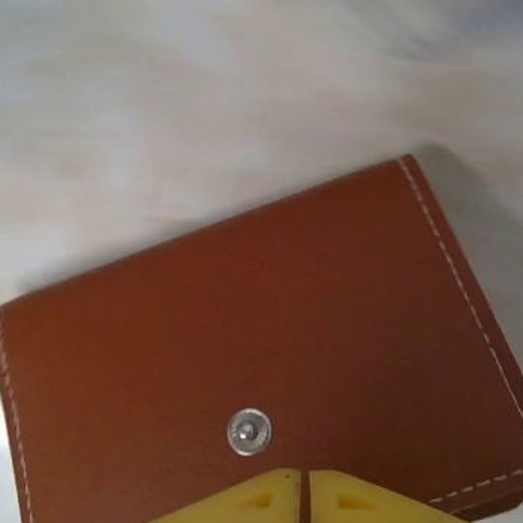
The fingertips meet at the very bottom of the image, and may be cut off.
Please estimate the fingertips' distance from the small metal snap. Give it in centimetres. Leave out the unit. 2.3
